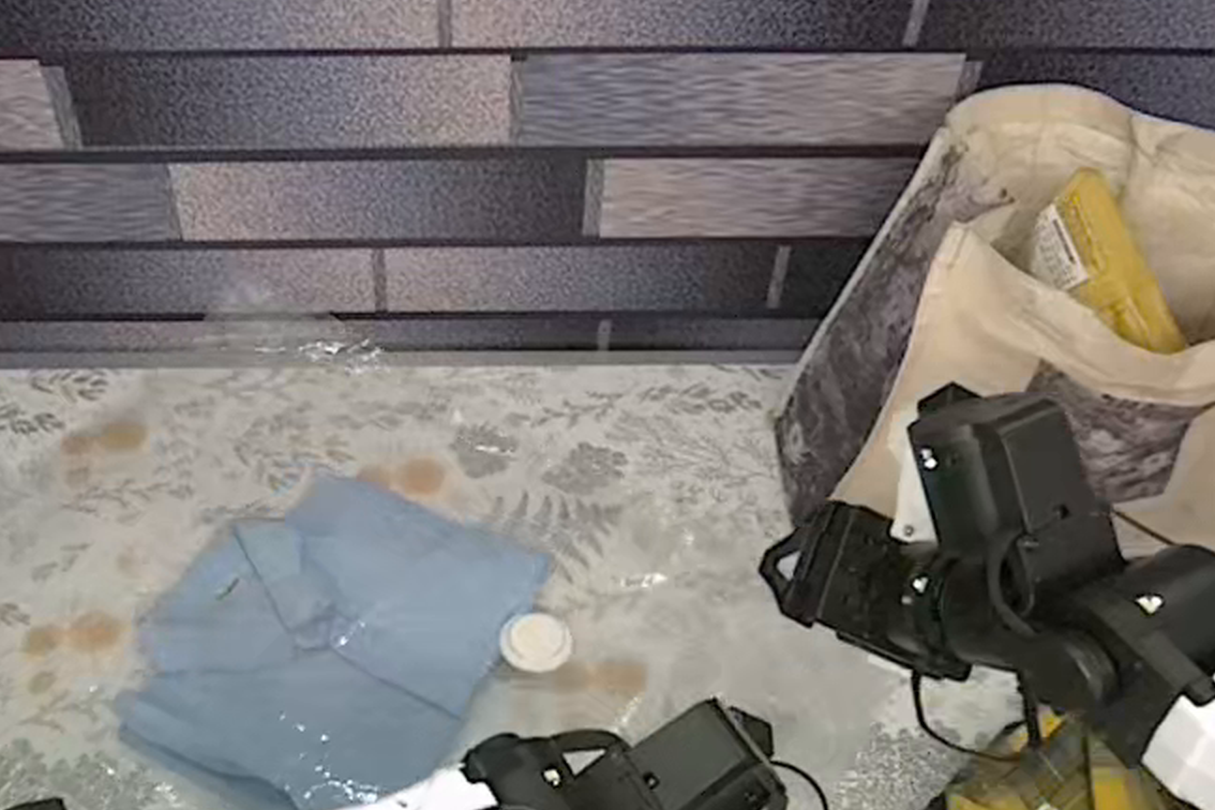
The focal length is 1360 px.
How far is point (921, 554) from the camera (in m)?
0.68
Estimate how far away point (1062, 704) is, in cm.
55.2
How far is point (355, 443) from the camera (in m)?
1.18
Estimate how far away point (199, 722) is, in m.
0.97
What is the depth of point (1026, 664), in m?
0.57
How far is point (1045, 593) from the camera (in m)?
0.58
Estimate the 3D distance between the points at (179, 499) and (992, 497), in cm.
73.5
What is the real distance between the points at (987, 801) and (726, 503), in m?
0.33
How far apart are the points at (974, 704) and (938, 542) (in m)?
0.44
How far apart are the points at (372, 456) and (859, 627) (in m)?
0.56
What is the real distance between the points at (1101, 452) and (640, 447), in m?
0.38
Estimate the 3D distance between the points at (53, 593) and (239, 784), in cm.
25.4
